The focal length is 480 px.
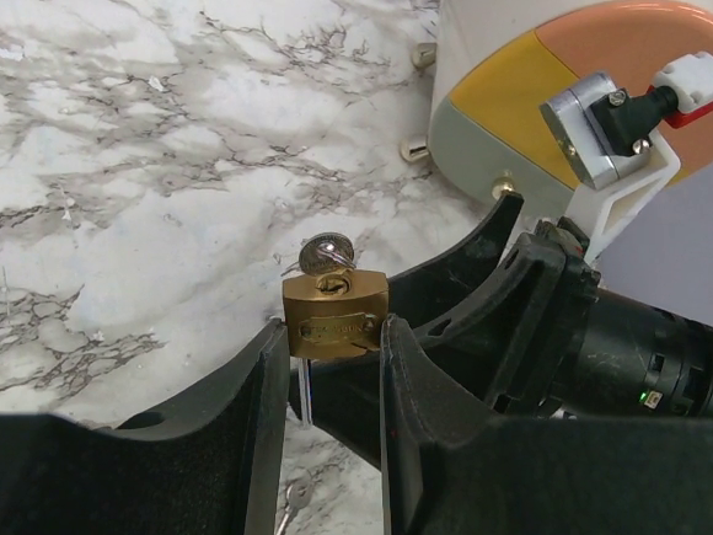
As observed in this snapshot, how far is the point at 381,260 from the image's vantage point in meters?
0.421

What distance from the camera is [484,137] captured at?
40.2 cm

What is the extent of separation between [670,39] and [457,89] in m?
0.139

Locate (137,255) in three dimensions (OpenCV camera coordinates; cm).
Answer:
(-14.0, -0.8, 30.6)

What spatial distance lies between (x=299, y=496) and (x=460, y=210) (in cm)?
31.3

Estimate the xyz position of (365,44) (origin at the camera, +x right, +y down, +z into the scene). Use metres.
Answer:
(0.009, -0.224, 0.485)

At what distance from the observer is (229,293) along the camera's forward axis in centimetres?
33.3

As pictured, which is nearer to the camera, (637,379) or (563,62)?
(637,379)

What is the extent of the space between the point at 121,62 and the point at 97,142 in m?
0.066

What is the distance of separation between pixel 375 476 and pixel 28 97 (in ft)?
1.080

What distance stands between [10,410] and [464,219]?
0.405m

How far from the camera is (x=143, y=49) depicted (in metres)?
0.346

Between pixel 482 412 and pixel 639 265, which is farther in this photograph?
pixel 639 265

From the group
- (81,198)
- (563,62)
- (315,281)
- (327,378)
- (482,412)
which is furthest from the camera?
(563,62)

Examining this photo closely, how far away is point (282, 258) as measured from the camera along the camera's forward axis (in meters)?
0.365

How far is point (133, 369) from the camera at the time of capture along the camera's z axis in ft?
0.941

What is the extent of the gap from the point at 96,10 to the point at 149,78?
0.183 ft

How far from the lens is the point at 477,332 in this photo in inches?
6.11

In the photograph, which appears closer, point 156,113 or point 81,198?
point 81,198

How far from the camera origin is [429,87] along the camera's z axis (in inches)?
20.73

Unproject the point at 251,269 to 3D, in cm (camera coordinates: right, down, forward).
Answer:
(-7.6, 0.2, 34.8)

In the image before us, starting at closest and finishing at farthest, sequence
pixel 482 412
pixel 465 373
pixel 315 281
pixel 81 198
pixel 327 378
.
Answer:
pixel 482 412
pixel 315 281
pixel 465 373
pixel 327 378
pixel 81 198

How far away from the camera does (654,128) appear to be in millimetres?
174
